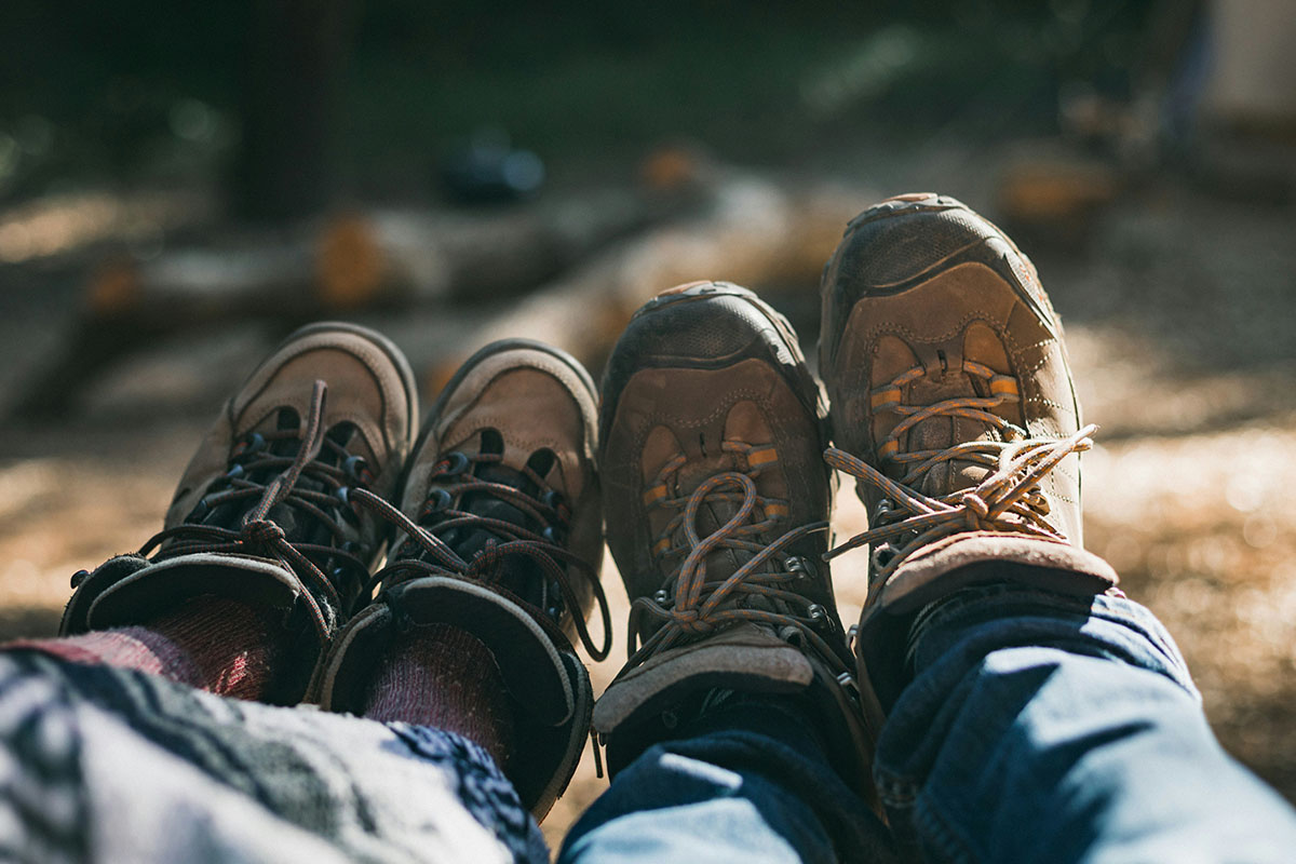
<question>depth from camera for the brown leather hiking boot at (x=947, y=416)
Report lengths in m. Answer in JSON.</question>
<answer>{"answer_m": 0.581}</answer>
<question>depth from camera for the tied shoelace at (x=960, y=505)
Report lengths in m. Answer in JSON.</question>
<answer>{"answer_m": 0.524}</answer>
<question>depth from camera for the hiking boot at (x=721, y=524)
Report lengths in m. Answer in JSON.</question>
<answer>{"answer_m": 0.591}</answer>
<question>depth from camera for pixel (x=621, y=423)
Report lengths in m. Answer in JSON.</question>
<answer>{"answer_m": 0.620}</answer>
